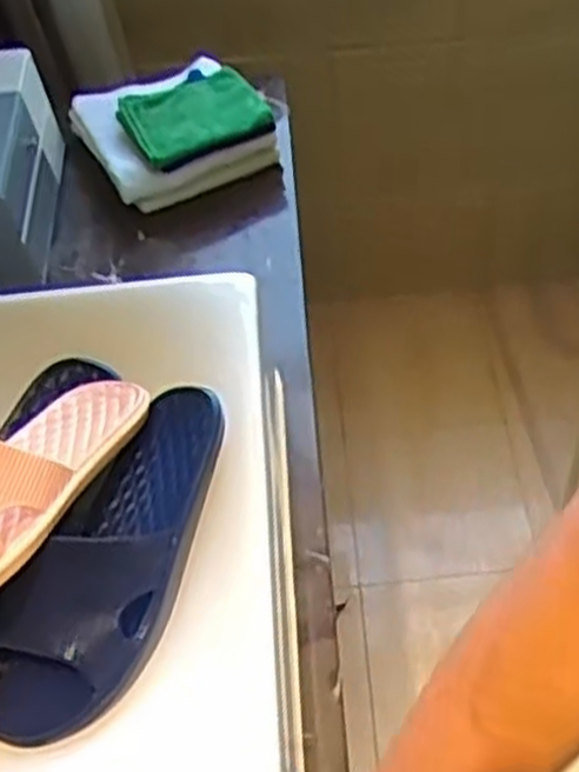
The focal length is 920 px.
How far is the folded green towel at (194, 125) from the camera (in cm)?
92.6
